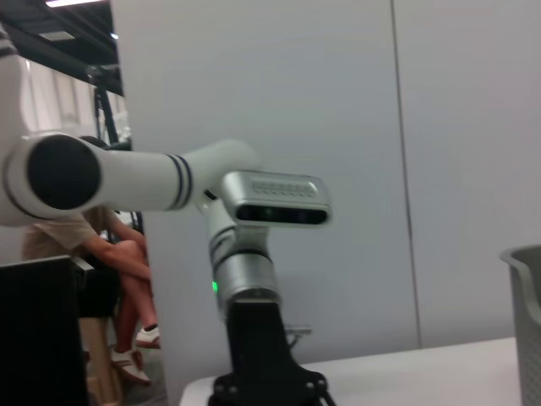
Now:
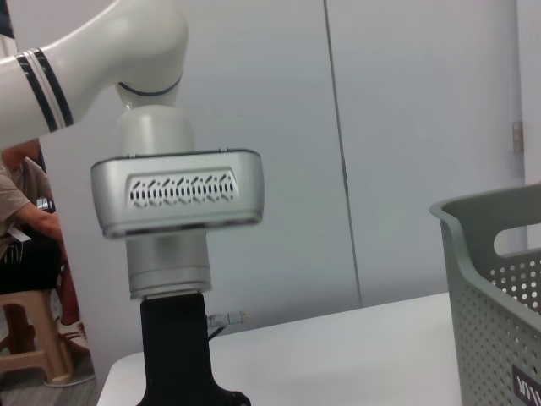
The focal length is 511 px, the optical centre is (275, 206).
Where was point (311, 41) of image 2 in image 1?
[382, 99]
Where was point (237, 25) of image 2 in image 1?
[316, 84]
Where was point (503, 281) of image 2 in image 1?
out of view
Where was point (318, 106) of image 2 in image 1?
[386, 156]
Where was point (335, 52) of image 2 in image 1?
[404, 109]
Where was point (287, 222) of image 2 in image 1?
[352, 262]
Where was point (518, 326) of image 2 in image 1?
out of view
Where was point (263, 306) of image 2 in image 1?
[326, 341]
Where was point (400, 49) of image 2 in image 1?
[465, 107]
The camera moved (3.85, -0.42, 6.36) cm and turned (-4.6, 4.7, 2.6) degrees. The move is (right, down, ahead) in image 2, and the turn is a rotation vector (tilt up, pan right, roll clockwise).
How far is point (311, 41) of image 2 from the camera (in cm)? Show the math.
Same point in image 1: (382, 99)
Lens distortion: small
Corrected for the turn = (382, 99) rotated by (4.6, -4.7, -2.6) degrees = (335, 53)
Disparity in x = 335 - 311 = 24 px
Pixels from centre = 335 - 275 = 60 px
Depth = (focal length · move right - pixels from centre · move ahead) / disparity = (511 · 3.85 - 60 · 6.36) / 24 = (1967.35 - 381.6) / 24 = 1585.75 / 24 = 66.1 cm
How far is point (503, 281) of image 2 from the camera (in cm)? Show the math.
Same point in image 1: out of view, so can't triangulate
Estimated depth ≈ 48.1 cm
